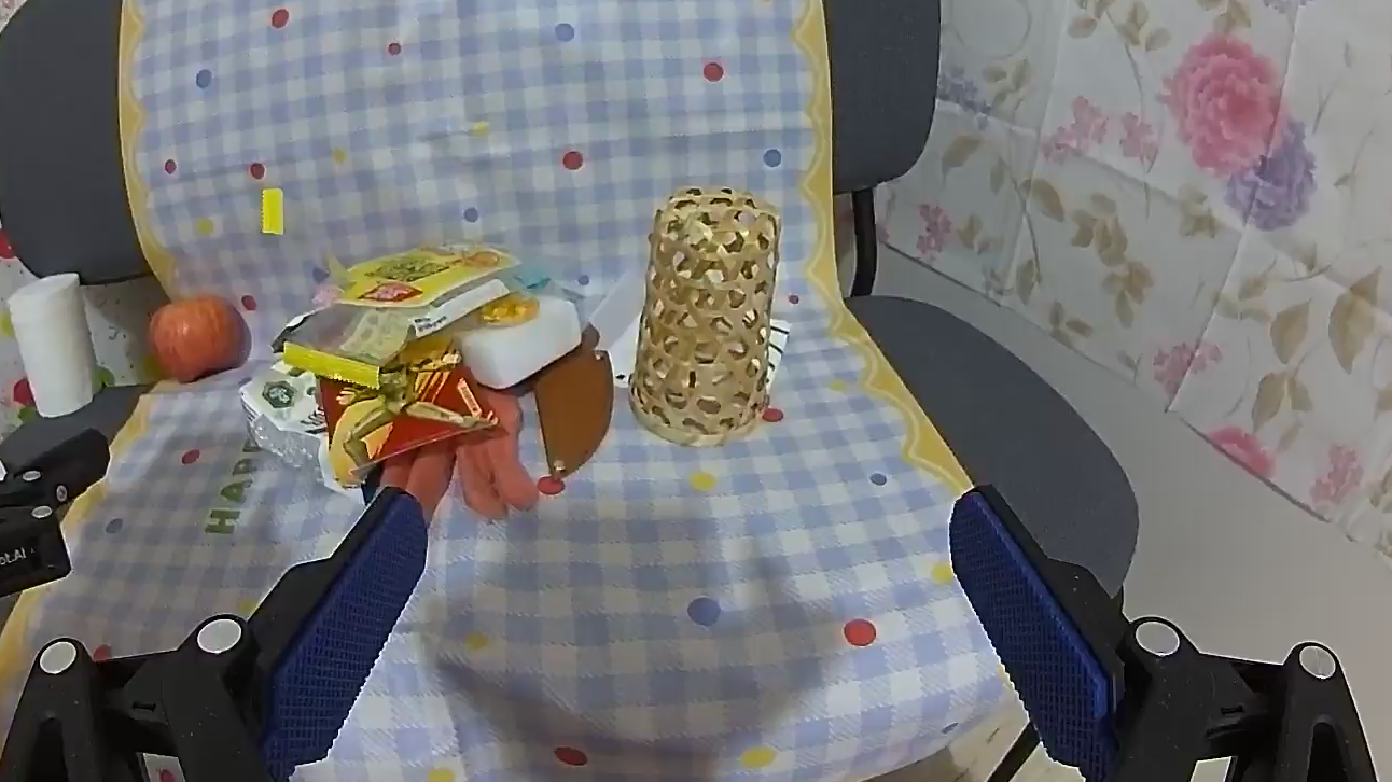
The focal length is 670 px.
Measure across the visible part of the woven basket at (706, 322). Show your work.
Actual size ≈ 14.0 cm
Edges: (695, 446), (732, 190)
Size in pixels = √((732 - 695)² + (446 - 190)²) = 259 px
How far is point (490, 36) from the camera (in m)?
0.42
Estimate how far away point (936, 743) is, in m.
0.23
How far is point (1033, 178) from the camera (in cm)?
55.5
